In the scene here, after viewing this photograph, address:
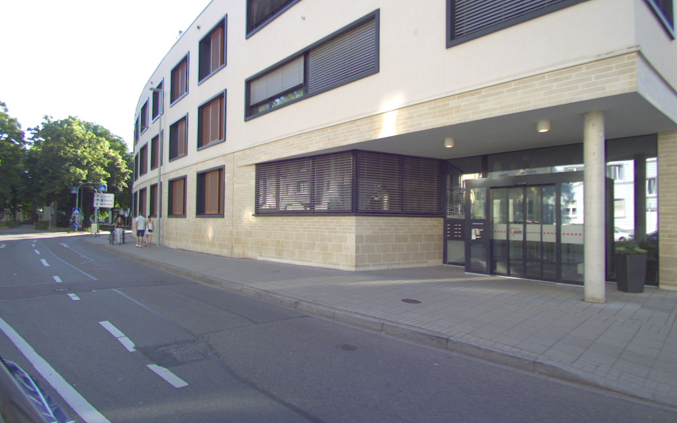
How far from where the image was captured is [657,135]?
7382mm

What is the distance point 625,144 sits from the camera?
804 cm

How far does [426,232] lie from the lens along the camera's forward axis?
37.2 feet

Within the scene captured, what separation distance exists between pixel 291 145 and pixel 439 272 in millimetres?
5990

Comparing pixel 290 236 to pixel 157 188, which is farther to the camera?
pixel 157 188

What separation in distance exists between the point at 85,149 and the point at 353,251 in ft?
177

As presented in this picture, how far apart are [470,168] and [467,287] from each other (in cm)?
365

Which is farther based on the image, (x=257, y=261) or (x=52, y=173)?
(x=52, y=173)

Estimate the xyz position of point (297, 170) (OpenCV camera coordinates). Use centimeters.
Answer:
(-131, -128, 1180)

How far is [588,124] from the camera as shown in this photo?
260 inches

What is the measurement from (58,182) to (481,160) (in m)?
57.4

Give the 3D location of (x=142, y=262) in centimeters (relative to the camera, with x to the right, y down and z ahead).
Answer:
(-919, 232, 1690)

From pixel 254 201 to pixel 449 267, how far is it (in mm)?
7042

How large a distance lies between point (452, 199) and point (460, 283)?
3.58 meters

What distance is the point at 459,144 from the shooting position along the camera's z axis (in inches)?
314

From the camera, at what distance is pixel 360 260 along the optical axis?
1018 centimetres

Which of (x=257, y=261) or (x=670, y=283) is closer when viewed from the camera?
(x=670, y=283)

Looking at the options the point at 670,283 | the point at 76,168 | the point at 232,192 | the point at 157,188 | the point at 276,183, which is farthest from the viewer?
the point at 76,168

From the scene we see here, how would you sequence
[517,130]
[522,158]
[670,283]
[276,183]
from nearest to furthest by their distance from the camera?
[517,130] < [670,283] < [522,158] < [276,183]

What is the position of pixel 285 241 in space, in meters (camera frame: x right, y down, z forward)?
(-1.72, 0.95, 11.82)

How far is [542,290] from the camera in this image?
880cm

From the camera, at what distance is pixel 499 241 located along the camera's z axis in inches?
372

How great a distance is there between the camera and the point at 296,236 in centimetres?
1151
